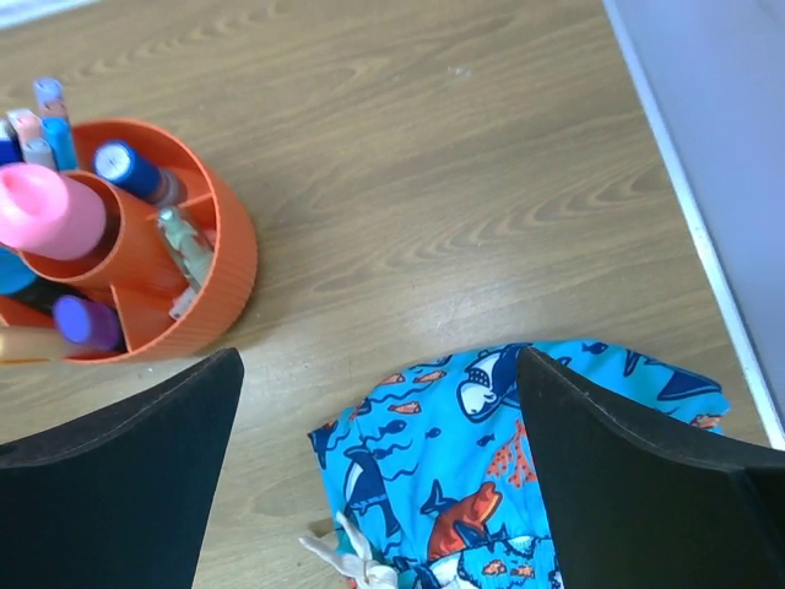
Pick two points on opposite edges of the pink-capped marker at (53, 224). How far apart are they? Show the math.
Real span ≈ 4.3 cm
Endpoints: (53, 171), (53, 258)
Apparent span = 258 - 171 = 87 px
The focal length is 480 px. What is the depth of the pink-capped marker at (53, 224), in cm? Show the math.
Depth = focal length * real span / apparent span = 480 * 4.3 / 87 = 23.7 cm
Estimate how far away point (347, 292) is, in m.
0.37
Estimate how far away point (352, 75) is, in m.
0.39
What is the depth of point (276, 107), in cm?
39.2
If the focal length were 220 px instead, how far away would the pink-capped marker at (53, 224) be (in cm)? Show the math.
Depth = focal length * real span / apparent span = 220 * 4.3 / 87 = 10.9 cm
